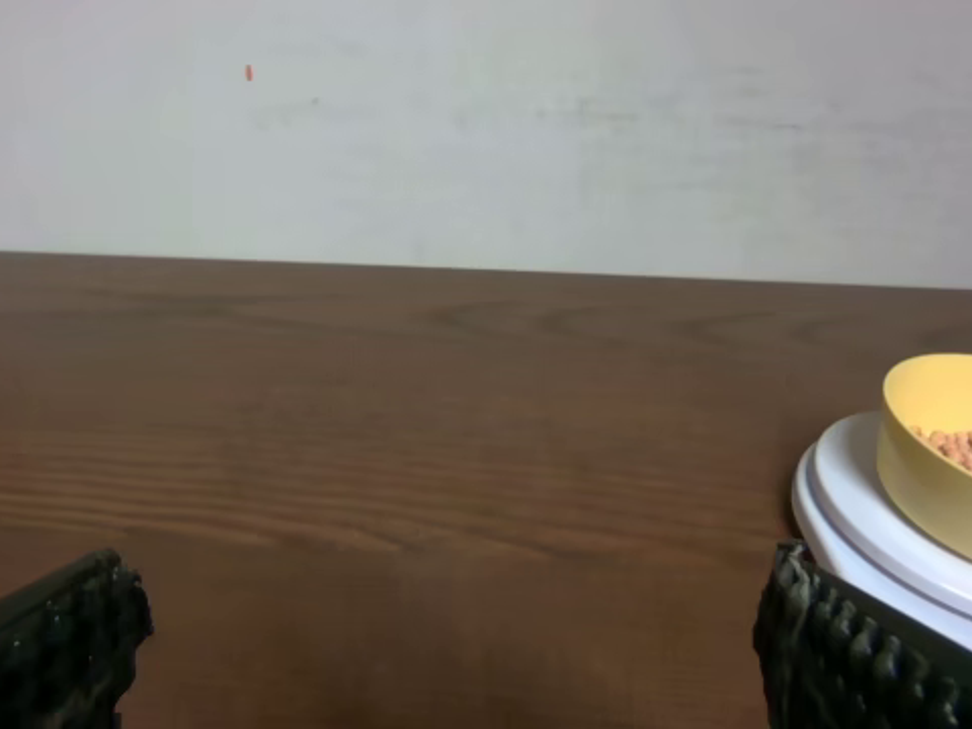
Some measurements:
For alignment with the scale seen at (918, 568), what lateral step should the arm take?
7.6 inches right, more or less.
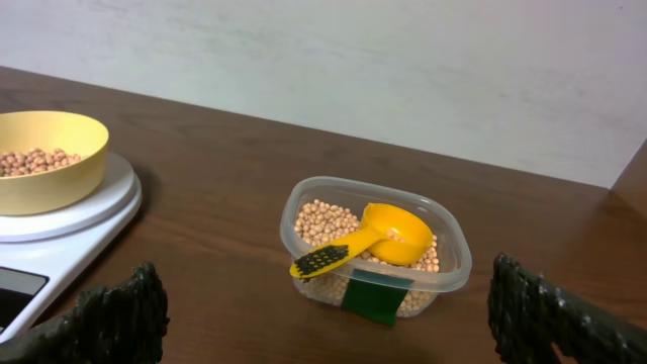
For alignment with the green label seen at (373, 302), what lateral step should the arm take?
1.7 inches right, more or less.
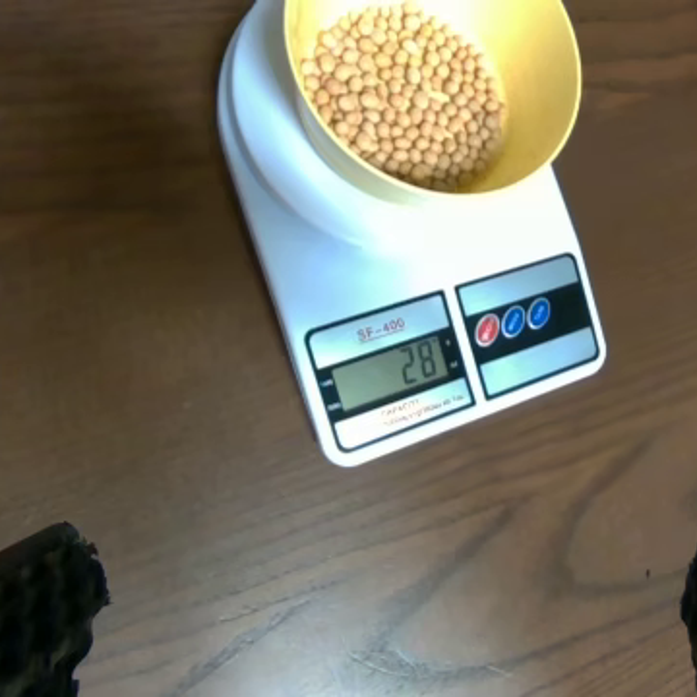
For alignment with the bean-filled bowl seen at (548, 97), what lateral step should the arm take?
2.5 inches right, more or less.
